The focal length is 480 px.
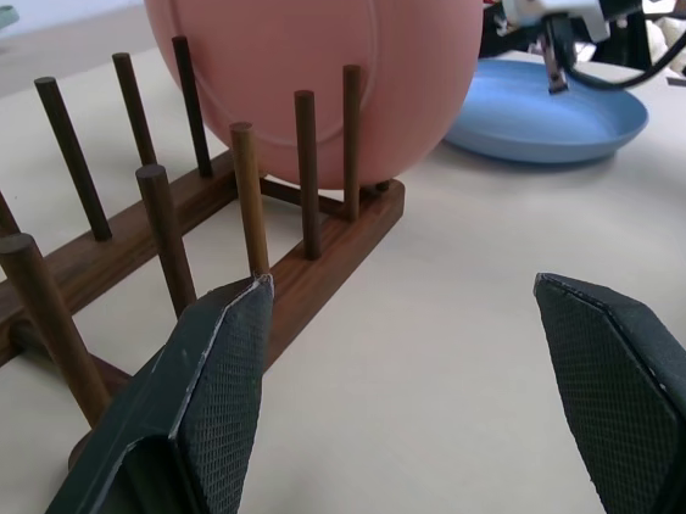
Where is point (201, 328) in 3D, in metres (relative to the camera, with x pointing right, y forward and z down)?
(-0.021, 0.073, 0.011)

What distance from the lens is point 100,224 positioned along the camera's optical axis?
0.233 metres

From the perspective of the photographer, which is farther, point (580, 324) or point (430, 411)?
point (430, 411)

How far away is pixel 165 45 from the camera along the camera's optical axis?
26.4 cm

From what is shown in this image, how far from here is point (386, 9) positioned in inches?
7.43

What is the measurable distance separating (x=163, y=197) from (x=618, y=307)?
0.114 metres

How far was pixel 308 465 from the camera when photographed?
0.535 ft

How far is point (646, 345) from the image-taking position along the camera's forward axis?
67 millimetres

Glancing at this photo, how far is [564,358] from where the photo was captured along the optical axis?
0.092 m

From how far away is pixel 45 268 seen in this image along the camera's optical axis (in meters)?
0.112

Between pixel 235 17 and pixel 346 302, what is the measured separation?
0.146 meters

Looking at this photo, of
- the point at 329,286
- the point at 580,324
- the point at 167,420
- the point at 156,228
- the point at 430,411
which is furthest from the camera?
the point at 329,286

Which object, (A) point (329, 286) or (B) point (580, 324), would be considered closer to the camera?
(B) point (580, 324)

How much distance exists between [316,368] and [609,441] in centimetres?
13.6

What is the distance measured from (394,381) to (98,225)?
157 millimetres

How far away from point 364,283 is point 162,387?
18.0 cm

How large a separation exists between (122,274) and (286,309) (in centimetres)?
9.3

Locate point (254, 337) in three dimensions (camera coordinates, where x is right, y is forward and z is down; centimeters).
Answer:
(-1.6, 9.1, 1.5)

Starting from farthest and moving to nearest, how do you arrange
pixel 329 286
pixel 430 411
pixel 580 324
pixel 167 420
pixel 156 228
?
pixel 329 286 → pixel 430 411 → pixel 156 228 → pixel 580 324 → pixel 167 420

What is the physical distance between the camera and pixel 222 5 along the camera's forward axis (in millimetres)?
228

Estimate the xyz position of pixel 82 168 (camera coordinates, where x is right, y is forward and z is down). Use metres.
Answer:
(-0.115, 0.216, -0.039)

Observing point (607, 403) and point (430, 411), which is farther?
point (430, 411)

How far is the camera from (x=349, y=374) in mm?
196
